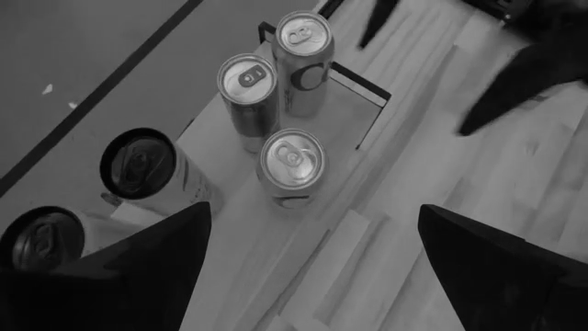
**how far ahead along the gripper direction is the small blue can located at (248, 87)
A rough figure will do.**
17 centimetres.

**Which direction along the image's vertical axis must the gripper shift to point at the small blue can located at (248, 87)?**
Up.

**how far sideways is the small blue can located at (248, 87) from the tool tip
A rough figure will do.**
Left 5 centimetres.

